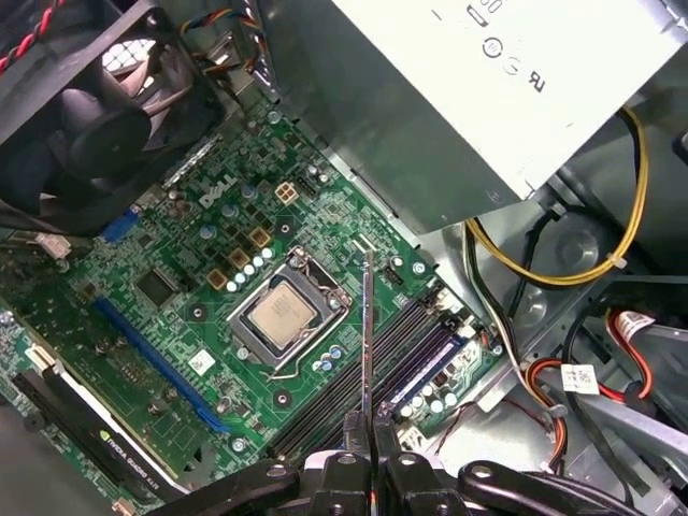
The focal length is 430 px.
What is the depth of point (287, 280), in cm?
26.3
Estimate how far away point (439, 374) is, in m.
0.263
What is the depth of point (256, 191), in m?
0.266
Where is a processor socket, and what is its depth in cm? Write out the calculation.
Pixel: (299, 303)
Edges: (252, 352), (327, 274)
Size in pixels = √((327 − 252)² + (352 − 274)²) = 108 px
True size ≈ 6.7 cm
Distance from the camera = focal length × true size ÷ size in pixels = 430 × 6.7 ÷ 108 = 26.7 cm
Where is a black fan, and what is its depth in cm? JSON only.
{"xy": [109, 133], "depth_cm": 16.0}
